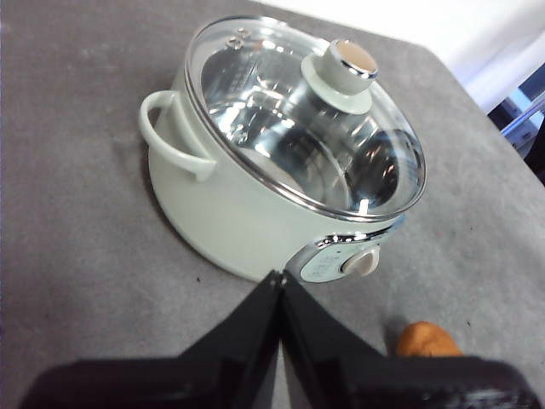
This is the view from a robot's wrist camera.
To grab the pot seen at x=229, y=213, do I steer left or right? For the pot seen at x=229, y=213, it's left.
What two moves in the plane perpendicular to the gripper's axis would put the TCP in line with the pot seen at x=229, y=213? It's 0.038 m left and 0.038 m down.
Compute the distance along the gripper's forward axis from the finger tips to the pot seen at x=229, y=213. Roughly 0.160 m.
